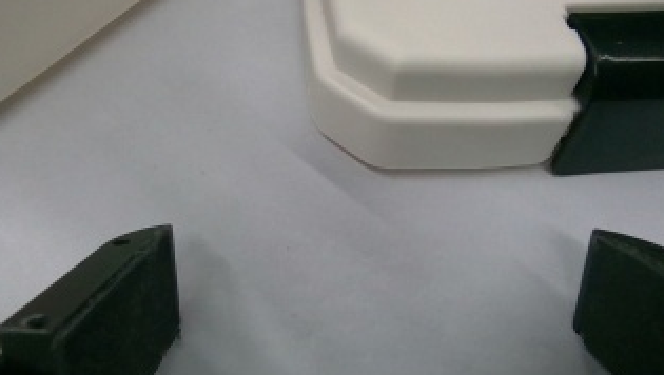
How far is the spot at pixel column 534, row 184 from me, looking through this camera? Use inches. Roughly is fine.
4 inches.
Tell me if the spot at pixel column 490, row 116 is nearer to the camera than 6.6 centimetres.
No.
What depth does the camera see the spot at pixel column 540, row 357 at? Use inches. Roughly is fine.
4 inches.
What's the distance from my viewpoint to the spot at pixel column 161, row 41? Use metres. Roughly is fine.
0.14 metres.
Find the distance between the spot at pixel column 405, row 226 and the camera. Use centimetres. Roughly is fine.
11 centimetres.
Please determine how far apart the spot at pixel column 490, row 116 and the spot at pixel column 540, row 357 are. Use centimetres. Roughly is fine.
5 centimetres.
